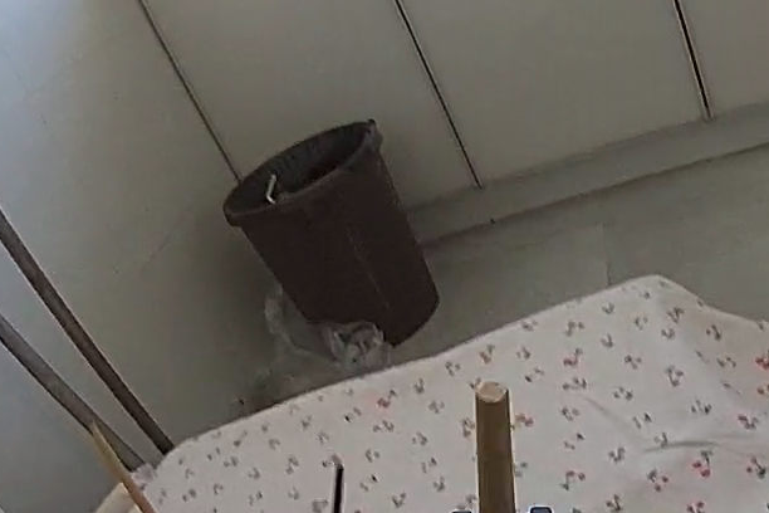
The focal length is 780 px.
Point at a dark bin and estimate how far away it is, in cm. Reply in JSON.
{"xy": [323, 218], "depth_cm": 102.2}
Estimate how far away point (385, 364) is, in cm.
108.2
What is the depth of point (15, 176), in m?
0.794
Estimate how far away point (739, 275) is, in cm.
100.5
